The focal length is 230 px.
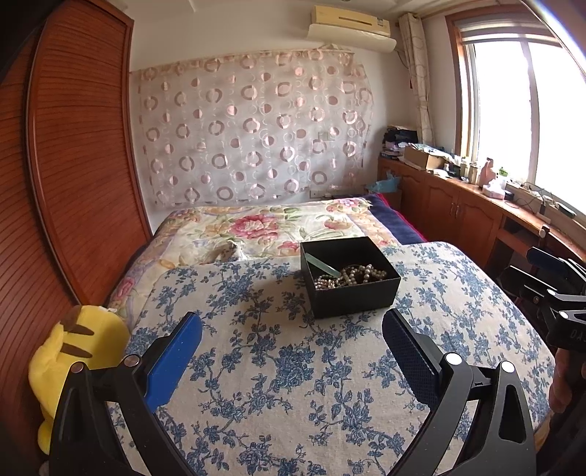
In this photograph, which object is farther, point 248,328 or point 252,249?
point 252,249

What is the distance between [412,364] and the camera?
74mm

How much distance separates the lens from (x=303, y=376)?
0.234 metres

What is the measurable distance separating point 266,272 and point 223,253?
604mm

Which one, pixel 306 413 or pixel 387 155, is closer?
pixel 306 413

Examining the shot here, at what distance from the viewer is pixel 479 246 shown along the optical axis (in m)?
1.075

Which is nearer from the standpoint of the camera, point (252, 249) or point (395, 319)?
point (395, 319)

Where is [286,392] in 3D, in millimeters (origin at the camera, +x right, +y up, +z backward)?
(-7, -161, -217)

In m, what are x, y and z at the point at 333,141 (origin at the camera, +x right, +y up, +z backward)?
(0.391, 1.035, -1.978)

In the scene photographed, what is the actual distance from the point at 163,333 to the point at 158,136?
2.100 m

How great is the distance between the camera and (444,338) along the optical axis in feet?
0.832

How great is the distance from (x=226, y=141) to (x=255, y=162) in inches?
13.36

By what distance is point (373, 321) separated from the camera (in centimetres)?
30.0

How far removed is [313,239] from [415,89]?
1887 millimetres

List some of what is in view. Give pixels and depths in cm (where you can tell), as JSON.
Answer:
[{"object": "open black box", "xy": [350, 276], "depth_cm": 34.9}, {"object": "blue-flowered bedspread", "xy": [293, 385], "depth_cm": 22.4}, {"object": "yellow plush toy", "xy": [73, 352]}]

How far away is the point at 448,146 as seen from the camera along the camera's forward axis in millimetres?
1550

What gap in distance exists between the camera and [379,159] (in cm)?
211.1

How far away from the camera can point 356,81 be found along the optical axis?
168.3 centimetres
